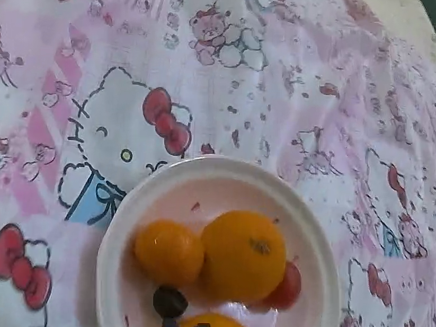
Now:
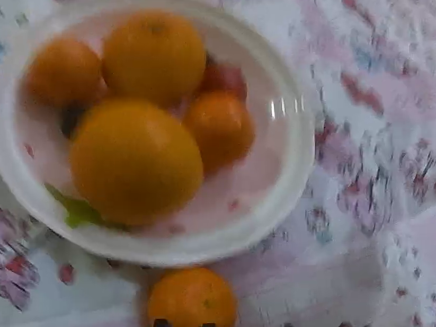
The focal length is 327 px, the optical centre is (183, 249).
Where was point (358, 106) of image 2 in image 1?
[373, 296]
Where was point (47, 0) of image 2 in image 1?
[151, 134]
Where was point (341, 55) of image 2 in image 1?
[374, 243]
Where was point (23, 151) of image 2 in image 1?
[123, 321]
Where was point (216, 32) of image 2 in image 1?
[289, 221]
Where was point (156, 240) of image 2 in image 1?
out of view
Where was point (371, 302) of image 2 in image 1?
out of view
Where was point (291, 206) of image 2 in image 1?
out of view
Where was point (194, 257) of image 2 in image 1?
out of view
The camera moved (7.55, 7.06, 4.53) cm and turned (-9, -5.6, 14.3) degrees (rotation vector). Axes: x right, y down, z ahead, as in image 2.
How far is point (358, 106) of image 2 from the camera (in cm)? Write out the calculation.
In image 1: (373, 296)
Lens distortion: too large to triangulate
Depth by eye ~ 21.9 cm
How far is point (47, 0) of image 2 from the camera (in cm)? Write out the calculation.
In image 1: (151, 134)
Lens distortion: too large to triangulate
Depth by eye ~ 17.6 cm
